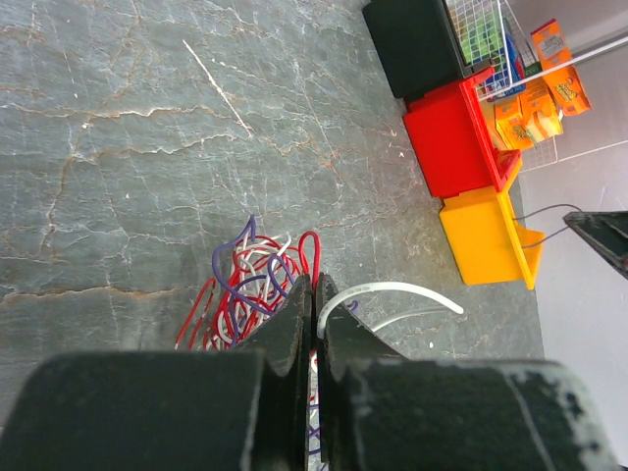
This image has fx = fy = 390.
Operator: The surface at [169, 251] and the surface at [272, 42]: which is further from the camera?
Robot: surface at [272, 42]
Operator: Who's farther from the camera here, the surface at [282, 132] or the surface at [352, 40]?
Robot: surface at [352, 40]
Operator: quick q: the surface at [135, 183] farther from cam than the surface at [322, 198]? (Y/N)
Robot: N
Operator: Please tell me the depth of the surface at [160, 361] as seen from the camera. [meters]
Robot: 0.033
